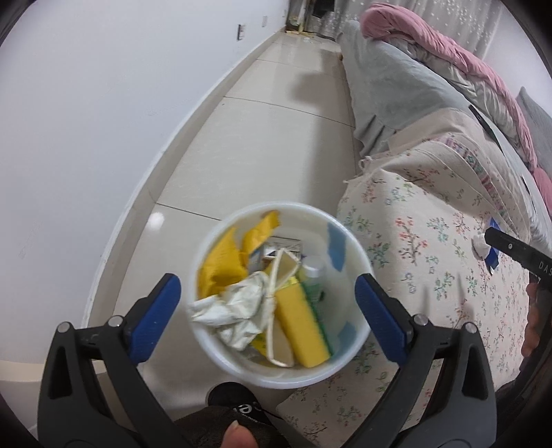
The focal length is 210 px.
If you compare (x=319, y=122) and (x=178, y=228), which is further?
(x=319, y=122)

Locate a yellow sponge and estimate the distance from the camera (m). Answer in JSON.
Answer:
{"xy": [300, 327], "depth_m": 0.172}

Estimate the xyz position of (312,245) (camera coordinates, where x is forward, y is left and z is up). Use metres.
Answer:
(0.266, -0.058, -0.037)

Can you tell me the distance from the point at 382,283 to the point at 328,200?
1.431ft

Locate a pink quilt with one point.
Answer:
(442,48)

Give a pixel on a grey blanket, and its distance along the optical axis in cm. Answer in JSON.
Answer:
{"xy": [390, 90], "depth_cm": 44.1}

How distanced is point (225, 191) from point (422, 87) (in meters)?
0.570

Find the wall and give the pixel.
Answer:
[86, 121]

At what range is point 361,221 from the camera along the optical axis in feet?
0.931

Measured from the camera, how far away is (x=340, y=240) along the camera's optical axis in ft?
0.746

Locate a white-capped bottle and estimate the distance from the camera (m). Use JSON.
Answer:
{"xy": [312, 272], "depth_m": 0.248}

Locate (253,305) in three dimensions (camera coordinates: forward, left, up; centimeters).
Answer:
(16.9, 1.2, -7.5)

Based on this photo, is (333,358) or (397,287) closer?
(333,358)

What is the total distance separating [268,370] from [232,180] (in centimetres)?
52.3

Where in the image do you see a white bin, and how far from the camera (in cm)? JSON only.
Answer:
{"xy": [348, 358], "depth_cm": 15.5}

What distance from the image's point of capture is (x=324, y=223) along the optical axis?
22.7 cm

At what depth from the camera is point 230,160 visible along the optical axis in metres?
0.645

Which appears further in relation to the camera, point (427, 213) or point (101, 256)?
point (101, 256)

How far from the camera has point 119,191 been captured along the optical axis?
1.266 feet

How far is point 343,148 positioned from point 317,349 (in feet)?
2.421

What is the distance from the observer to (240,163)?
643 millimetres

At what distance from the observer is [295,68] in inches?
42.89

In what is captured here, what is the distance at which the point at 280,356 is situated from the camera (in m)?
0.175
